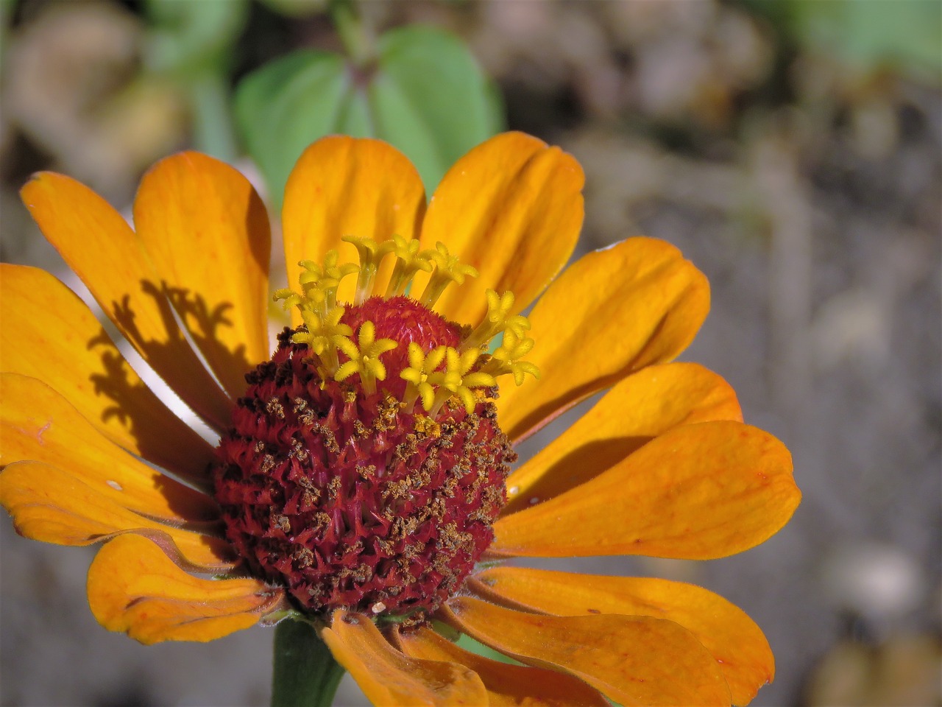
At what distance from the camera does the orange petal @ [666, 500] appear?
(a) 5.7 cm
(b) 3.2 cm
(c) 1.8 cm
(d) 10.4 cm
d
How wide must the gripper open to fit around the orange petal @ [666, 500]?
0.8 cm
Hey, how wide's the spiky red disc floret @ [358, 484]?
2.0 cm
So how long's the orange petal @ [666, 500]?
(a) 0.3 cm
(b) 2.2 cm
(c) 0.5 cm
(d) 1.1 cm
b
